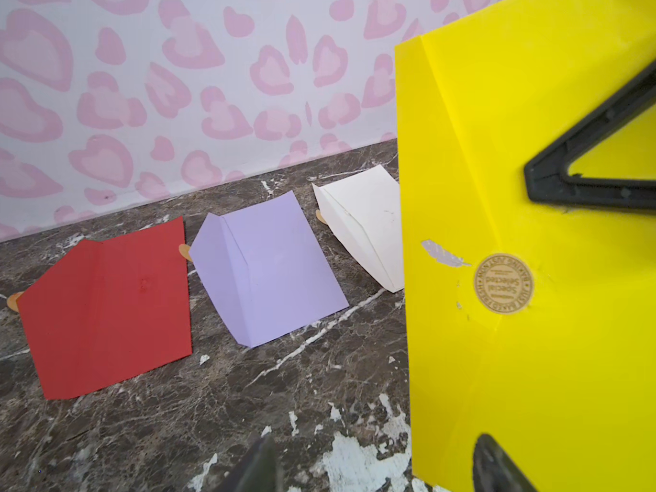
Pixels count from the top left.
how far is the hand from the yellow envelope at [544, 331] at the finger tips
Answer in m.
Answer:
0.088 m
